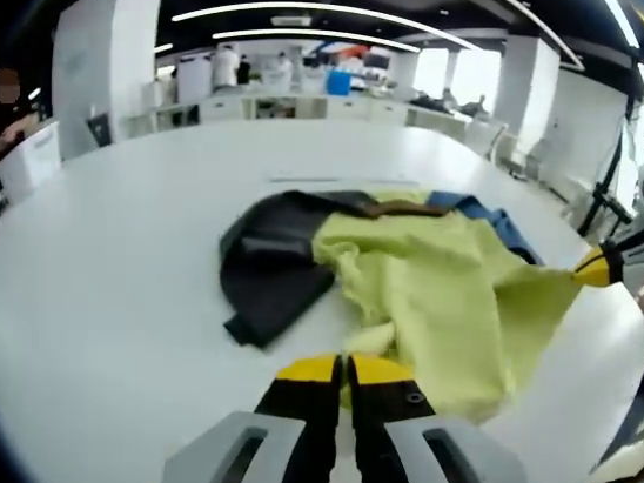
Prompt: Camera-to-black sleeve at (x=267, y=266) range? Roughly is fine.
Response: It's roughly 24 centimetres from the lens.

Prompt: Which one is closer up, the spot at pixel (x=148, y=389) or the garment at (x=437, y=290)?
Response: Going with the spot at pixel (x=148, y=389).

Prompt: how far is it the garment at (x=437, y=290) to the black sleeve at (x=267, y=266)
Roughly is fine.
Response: I get 17 centimetres.

